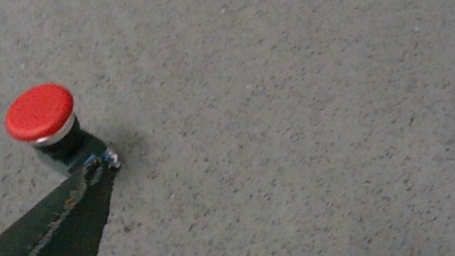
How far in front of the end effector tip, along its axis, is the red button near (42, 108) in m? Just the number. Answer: 0.13
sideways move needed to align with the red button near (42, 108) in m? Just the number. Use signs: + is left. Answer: +0.12
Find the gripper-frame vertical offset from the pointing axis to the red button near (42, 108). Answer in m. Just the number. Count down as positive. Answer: +0.07
